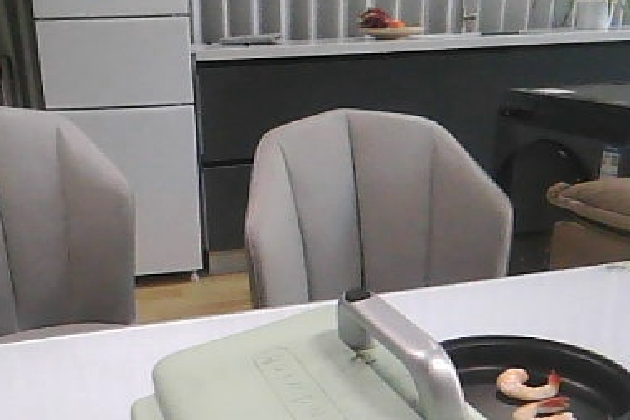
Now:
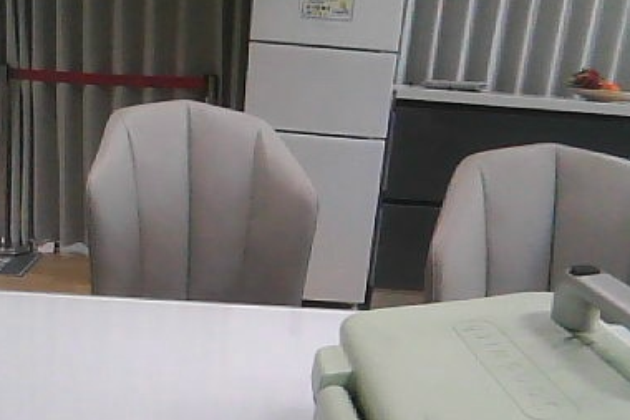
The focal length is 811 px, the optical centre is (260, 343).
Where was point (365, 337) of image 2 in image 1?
[176, 383]
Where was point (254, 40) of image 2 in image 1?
[39, 18]
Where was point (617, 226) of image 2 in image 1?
[412, 181]
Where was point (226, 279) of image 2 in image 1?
[53, 283]
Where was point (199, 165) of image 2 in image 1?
[2, 171]
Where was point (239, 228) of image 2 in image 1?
[57, 230]
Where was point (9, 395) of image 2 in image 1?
out of view
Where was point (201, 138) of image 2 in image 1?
out of view
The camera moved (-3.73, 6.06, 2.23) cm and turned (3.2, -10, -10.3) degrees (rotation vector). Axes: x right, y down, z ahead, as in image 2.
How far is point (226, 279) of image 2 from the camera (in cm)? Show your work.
In image 1: (53, 283)
Lens distortion: small
Without the rotation = (53, 283) rotated by (-3.2, 10, 10.3) degrees = (208, 307)
Shift in y = 307 − 279 = 28 px
Pixels from centre = 307 − 343 = -36 px
Depth = (focal length × move down − pixels from centre × move ahead) ÷ shift = (811 × 6.06 − (-36) × 2.23) ÷ 28 = (4914.66 − (-80.28)) ÷ 28 = 4994.94 ÷ 28 = 178.4 cm
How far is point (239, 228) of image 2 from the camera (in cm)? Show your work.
In image 1: (57, 230)
Lens distortion: small
Without the rotation = (57, 230) rotated by (-3.2, 10, 10.3) degrees = (221, 257)
Shift in y = 257 − 228 = 29 px
Pixels from centre = 257 − 343 = -86 px
Depth = (focal length × move down − pixels from centre × move ahead) ÷ shift = (811 × 6.06 − (-86) × 2.23) ÷ 29 = (4914.66 − (-191.78)) ÷ 29 = 5106.44 ÷ 29 = 176.1 cm
